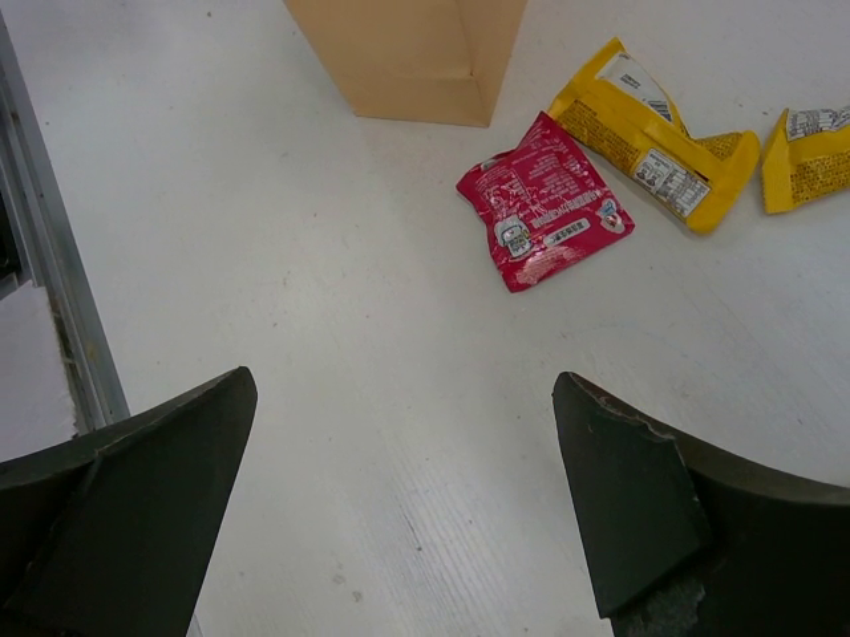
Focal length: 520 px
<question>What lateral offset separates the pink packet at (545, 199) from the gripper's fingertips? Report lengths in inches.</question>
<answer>Right by 3.3in</answer>
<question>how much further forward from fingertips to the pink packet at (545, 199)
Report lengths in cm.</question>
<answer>Roughly 19.6cm</answer>
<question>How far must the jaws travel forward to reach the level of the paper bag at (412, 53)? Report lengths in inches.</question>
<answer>Roughly 10.3in</answer>
